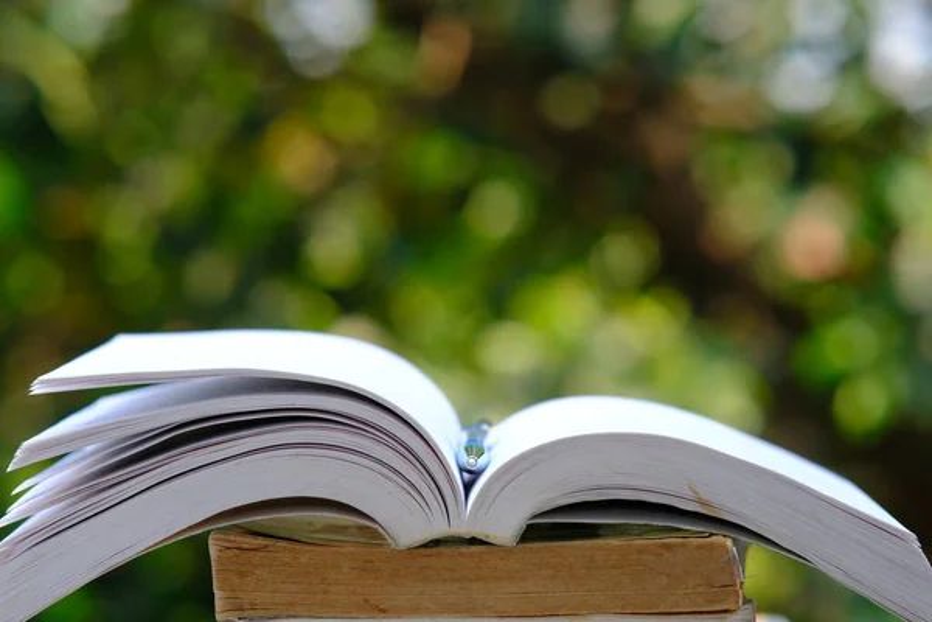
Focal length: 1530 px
the open book's left page @ (264, 364) observed depth (cm) = 45
the open book's right page @ (660, 425) distance from lens (cm) = 47
the surface at (174, 409) z distance from camera (cm) = 45
camera-to-surface at (370, 471) distance (cm) = 46
distance the open book's left page @ (264, 364) to the open book's right page @ (660, 425) (cm) = 12
